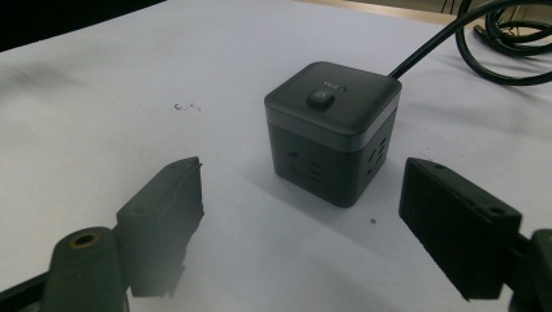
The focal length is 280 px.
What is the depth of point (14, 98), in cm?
31.0
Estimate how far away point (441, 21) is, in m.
0.39
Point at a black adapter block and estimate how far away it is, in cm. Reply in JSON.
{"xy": [332, 107], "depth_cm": 14.2}
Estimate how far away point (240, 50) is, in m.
0.35
